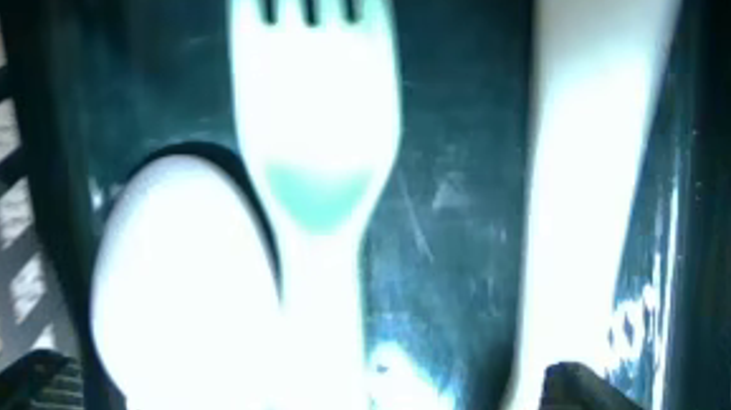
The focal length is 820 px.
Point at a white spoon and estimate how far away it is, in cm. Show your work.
Pixel: (185, 292)
Edges: (107, 368), (274, 368)
Span in pixels = 274 - 107 = 167 px
Physical span ≈ 2.7 cm
Depth = focal length * physical span / span in pixels = 820 * 2.7 / 167 = 13.3 cm
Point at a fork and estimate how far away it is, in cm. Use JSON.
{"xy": [314, 49], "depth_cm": 12.3}
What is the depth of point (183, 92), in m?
0.130
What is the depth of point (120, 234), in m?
0.128
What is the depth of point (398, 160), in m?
0.131
